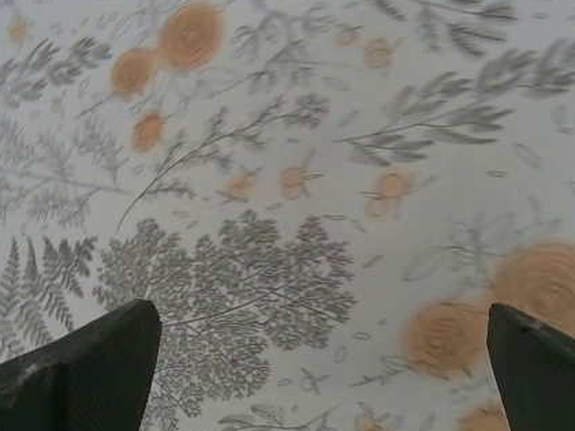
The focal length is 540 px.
What is the distance between the camera and the point at (197,180) (mm)?
Answer: 276 mm
Could you estimate how far the point at (313,225) is from the camera (mm)?
Answer: 243 mm
How far is the point at (168,180) from me, looking through this camera (mm)?
Answer: 284 mm
Tell me the distance from the viewpoint to the point at (366,355). [mm]
Answer: 222 mm
Would the point at (126,253) be farther from the viewpoint than the point at (506,6)? Answer yes or no.
Answer: yes
